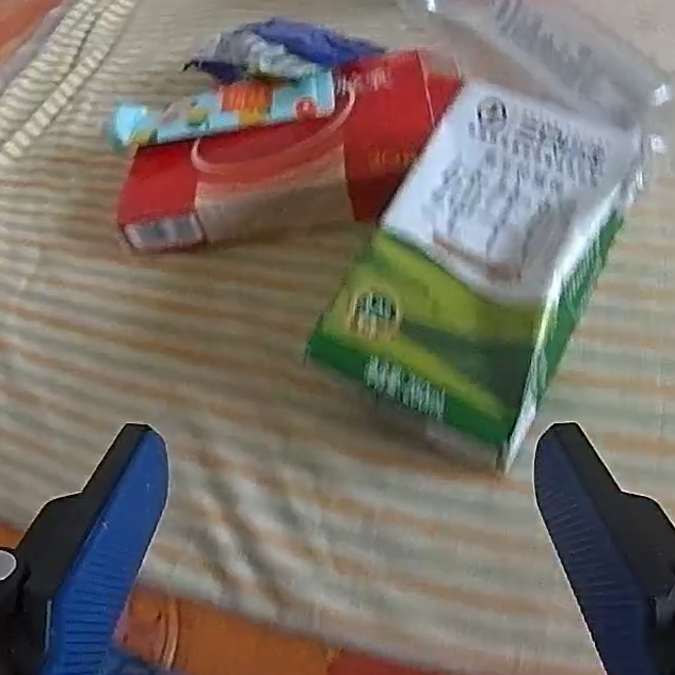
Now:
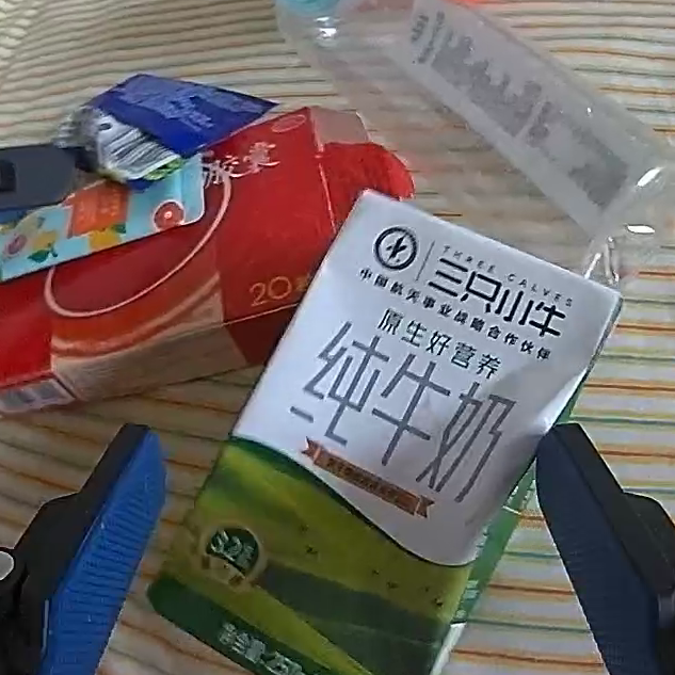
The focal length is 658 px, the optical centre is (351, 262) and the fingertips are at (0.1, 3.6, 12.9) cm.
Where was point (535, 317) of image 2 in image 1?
[589, 158]
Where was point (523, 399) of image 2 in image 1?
[580, 208]
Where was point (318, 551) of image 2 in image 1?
[439, 309]
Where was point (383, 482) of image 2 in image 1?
[488, 260]
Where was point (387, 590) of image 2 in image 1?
[493, 334]
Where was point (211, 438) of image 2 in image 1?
[332, 269]
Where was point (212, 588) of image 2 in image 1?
[357, 340]
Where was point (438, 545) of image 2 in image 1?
[528, 300]
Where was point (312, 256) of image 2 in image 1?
[417, 141]
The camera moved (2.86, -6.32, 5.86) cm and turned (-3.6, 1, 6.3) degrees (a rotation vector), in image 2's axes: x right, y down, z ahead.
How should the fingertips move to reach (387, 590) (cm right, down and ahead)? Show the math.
Same point in image 1: (493, 334)
Lens distortion: too large to triangulate
Estimated depth ≈ 11.6 cm
Right of the camera ≈ 0.7 cm
Down from the camera ≈ 6.3 cm
Offset = (right, down, depth) - fingertips = (0.7, 6.3, 11.6) - (0.1, 3.6, 12.9) = (0.6, 2.7, -1.3) cm
Is that point where the fingertips would close? no
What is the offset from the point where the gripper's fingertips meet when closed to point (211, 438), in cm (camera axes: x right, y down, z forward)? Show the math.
Same point in image 1: (332, 269)
Lens distortion: small
Without the rotation = (332, 269) rotated by (3.6, -1, -6.3) degrees = (319, 230)
Shift in y = 230 - 438 = -208 px
Pixels from centre = 230 - 262 = -32 px
Depth = (focal length × move down - pixels from centre × move ahead) / shift = (658 × (-6.32) - (-32) × 5.86) / (-208) = (-4158.56 - (-187.52)) / (-208) = -3971.04 / (-208) = 19.1 cm
Right of the camera ≈ -4.2 cm
Down from the camera ≈ 5.3 cm
Offset = (right, down, depth) - fingertips = (-4.2, 5.3, 19.1) - (0.1, 3.6, 12.9) = (-4.3, 1.7, 6.2) cm
Is that point where the fingertips would close? no
